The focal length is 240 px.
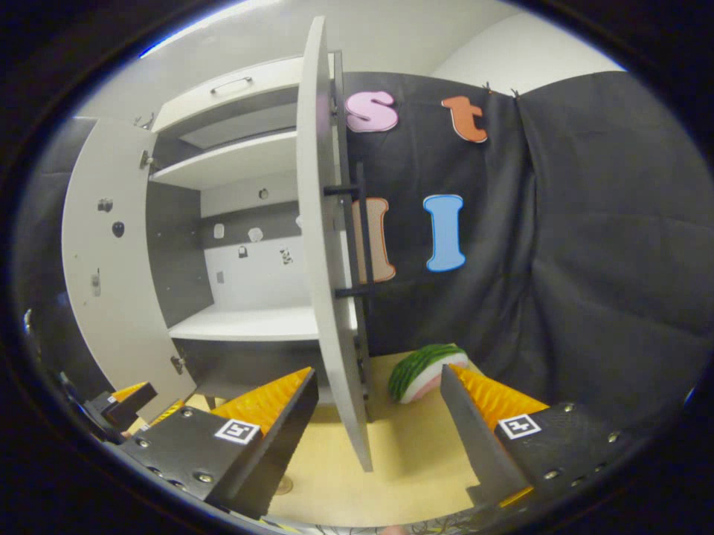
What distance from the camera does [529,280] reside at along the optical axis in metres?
0.810

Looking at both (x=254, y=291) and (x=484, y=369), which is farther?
(x=484, y=369)

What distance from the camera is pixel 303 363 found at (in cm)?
66.1

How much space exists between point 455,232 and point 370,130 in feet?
1.702

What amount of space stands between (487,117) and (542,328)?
104.5 cm

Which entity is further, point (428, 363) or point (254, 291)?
point (254, 291)

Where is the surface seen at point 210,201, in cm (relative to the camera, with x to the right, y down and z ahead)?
(-50.7, -25.7, 67.7)

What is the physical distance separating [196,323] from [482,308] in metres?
0.997

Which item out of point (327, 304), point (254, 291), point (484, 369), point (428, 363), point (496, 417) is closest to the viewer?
point (496, 417)

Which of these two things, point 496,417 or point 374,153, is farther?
point 374,153

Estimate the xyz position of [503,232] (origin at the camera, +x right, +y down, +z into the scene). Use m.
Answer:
(0.548, -0.156, 0.763)

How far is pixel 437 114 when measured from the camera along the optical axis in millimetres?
687

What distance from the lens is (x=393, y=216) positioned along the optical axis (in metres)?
0.779

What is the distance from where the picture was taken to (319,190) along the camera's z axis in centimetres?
15.9

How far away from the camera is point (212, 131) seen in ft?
1.708

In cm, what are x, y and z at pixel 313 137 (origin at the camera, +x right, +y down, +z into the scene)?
(-3.4, -11.0, 15.0)

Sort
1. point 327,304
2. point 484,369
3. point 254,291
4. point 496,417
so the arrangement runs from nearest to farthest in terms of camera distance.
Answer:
point 496,417, point 327,304, point 254,291, point 484,369

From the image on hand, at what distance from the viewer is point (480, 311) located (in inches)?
33.80

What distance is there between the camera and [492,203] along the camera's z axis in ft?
2.506

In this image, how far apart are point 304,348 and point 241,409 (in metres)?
0.716

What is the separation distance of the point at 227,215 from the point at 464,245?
84.0 cm

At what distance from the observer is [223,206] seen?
0.682 m

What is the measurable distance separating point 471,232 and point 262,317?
0.763m
